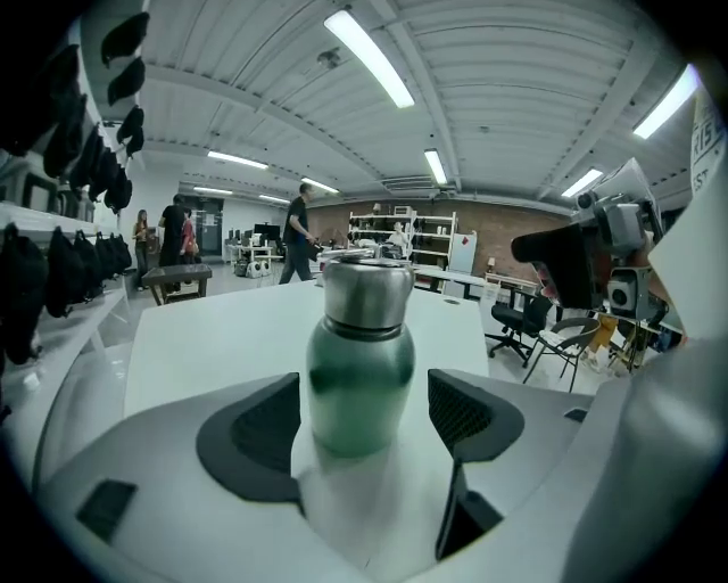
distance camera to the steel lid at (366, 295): 0.08 m
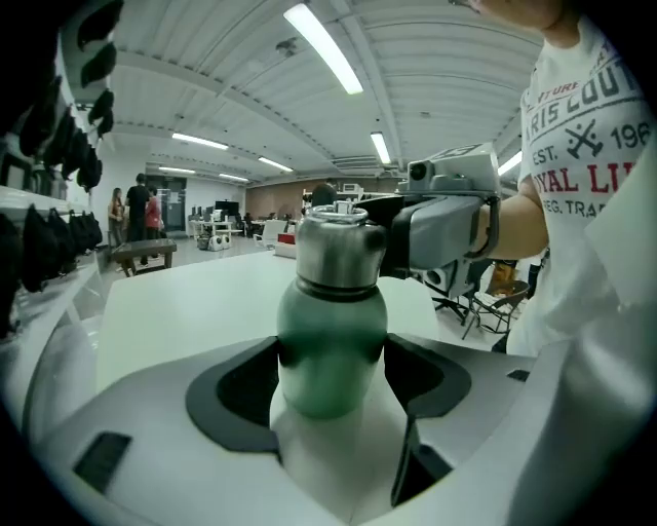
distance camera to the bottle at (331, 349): 0.08 m
